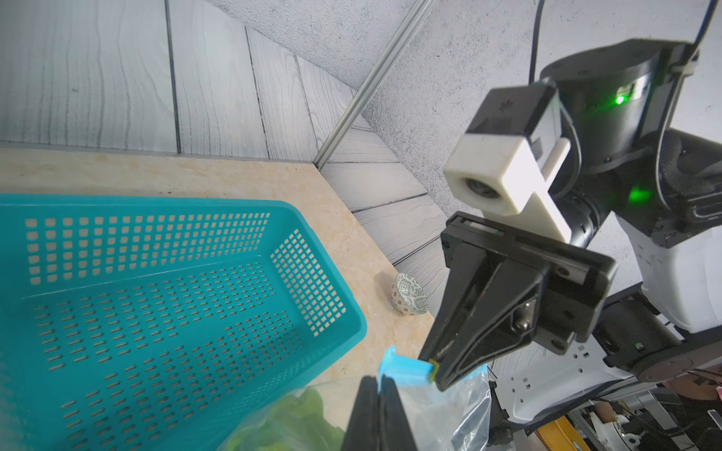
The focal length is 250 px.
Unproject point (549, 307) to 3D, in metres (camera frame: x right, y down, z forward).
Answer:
(0.116, 0.041, 0.162)

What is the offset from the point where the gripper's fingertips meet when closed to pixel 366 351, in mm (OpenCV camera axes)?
(-7, 161, 414)

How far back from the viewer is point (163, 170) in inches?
16.96

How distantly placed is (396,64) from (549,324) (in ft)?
2.460

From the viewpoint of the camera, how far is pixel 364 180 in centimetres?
79.6

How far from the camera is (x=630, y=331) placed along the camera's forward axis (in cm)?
33.0

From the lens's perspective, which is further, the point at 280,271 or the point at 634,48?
the point at 280,271

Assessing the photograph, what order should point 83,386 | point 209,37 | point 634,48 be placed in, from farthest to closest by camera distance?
point 209,37 → point 83,386 → point 634,48

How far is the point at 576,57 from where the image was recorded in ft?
0.500

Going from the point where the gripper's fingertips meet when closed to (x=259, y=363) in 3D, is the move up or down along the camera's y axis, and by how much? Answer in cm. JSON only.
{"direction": "down", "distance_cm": 11.7}

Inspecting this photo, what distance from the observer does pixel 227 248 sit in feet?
1.296

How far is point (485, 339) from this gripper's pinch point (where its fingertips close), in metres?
0.086

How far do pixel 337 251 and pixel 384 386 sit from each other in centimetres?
55.1

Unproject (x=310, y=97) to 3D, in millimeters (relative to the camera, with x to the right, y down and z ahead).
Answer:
(-149, -334, 637)

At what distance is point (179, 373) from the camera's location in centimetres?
29.2

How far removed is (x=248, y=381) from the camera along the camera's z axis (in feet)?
1.099

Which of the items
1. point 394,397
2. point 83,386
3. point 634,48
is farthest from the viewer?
point 83,386

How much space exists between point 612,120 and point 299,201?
595 millimetres

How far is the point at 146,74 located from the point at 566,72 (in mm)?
533

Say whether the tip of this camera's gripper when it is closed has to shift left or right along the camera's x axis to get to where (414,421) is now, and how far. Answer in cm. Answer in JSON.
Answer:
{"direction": "right", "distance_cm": 2.0}

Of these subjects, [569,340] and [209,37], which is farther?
[209,37]

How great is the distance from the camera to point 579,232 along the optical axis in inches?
6.48

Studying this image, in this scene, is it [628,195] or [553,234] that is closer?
[553,234]

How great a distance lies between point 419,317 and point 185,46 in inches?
28.52

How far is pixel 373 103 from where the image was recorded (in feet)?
2.499

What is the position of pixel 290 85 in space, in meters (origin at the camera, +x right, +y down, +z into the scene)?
(-0.181, -0.329, 0.578)

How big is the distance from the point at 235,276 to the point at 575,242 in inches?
16.96
